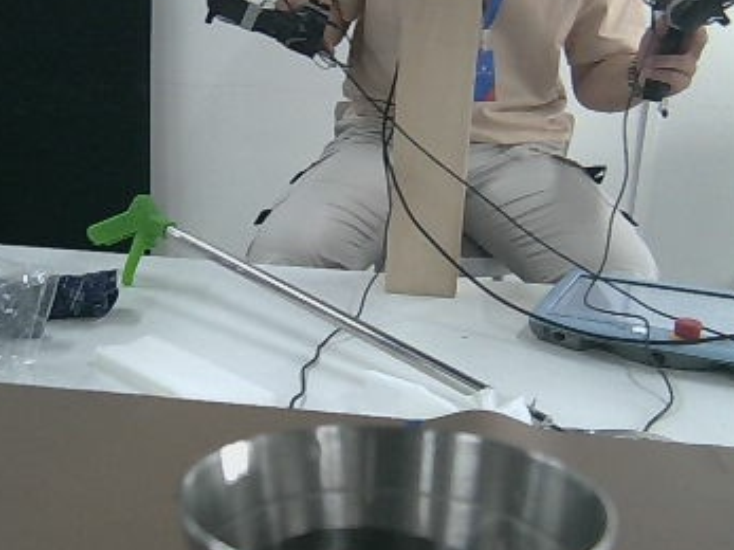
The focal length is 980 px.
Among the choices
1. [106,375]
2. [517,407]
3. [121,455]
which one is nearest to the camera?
[121,455]

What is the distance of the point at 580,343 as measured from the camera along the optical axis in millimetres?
1130

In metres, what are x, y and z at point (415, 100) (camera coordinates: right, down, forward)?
(0.060, -0.217, 1.230)

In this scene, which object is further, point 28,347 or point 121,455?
point 28,347

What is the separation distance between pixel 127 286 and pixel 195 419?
25.19 inches

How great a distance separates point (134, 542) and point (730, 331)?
0.800 metres

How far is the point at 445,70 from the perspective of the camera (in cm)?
121.8

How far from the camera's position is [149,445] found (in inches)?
25.00

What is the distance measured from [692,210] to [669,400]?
5.545 feet

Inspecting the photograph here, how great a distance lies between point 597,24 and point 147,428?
123.8 centimetres

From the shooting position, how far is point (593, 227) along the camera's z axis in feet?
4.925

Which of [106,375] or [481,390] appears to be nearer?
[481,390]

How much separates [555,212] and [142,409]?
980 millimetres

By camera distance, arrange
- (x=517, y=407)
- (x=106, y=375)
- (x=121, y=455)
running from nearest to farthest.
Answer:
(x=121, y=455), (x=517, y=407), (x=106, y=375)

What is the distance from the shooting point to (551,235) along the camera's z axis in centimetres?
152.0

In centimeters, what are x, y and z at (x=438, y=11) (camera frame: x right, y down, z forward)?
(8.6, -31.8, 119.9)

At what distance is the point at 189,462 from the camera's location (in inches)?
24.25

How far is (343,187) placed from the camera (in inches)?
60.82

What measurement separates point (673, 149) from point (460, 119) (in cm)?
146.7

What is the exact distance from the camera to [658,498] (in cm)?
60.2

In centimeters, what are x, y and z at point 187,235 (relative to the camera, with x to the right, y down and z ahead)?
(-22.2, -4.8, 120.3)

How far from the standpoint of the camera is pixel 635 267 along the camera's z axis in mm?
1431
